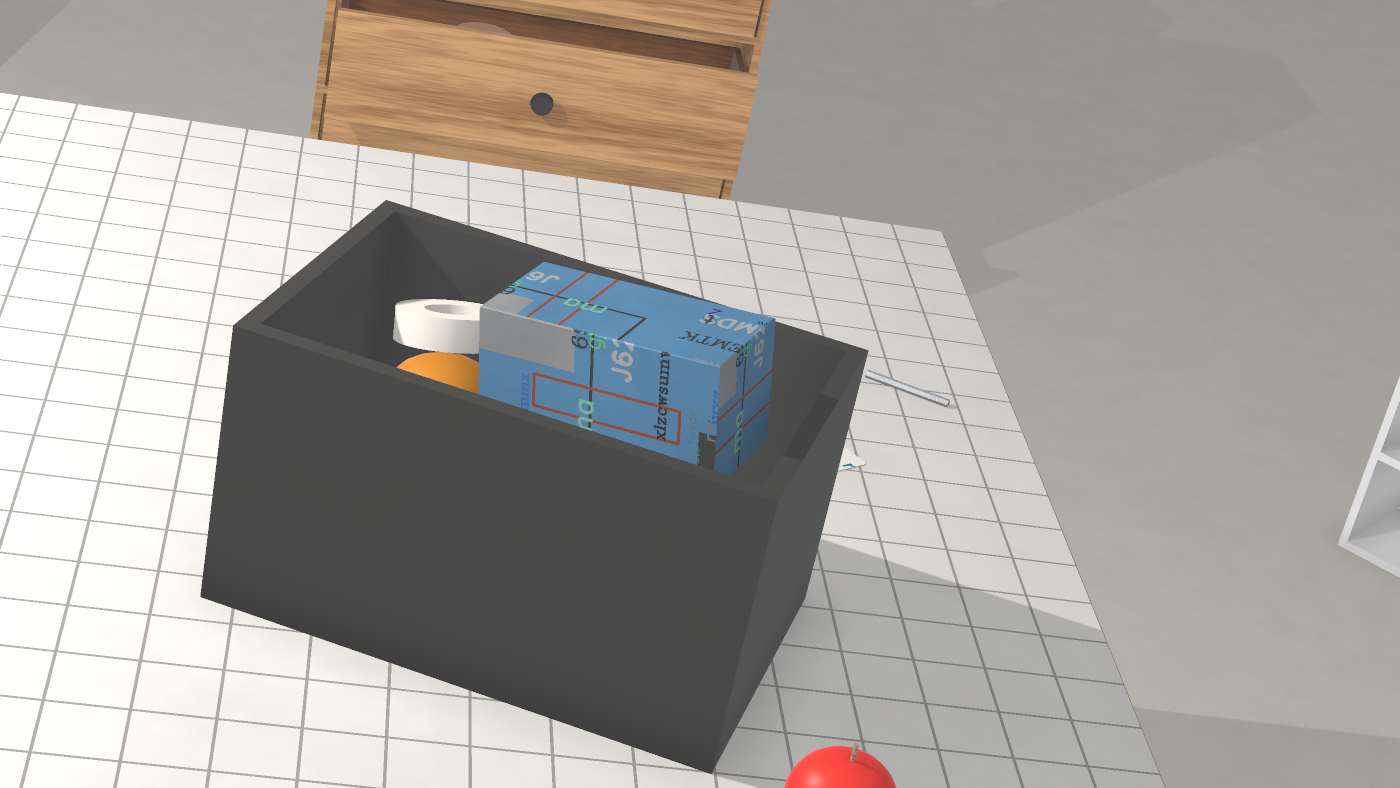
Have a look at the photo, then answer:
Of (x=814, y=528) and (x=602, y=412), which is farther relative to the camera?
(x=814, y=528)

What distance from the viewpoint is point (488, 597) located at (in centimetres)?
130.6

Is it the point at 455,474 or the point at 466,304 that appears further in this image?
the point at 466,304

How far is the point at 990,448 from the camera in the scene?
1704 mm

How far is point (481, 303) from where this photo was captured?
145.5 cm

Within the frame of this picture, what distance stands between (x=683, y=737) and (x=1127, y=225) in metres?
2.781

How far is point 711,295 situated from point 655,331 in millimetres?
543

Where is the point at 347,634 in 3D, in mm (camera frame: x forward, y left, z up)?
(1342, 192, -131)

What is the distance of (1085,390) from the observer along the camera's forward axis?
11.116 ft

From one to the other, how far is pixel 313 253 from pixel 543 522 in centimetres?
55.2

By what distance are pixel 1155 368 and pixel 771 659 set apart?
217.8cm

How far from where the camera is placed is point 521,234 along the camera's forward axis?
6.113 ft

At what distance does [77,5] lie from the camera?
3910mm

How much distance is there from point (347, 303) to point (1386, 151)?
3471 mm

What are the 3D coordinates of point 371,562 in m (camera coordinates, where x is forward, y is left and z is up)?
(1.318, 0.175, -0.090)

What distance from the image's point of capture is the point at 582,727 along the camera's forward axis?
1.322 metres

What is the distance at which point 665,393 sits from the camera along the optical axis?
128.0 cm

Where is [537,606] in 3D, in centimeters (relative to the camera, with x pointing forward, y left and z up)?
(129.9, 8.5, -11.2)

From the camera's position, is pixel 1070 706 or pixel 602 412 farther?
pixel 1070 706

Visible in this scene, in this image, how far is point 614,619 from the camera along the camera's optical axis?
128.8 centimetres

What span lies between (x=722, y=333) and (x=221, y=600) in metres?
0.317
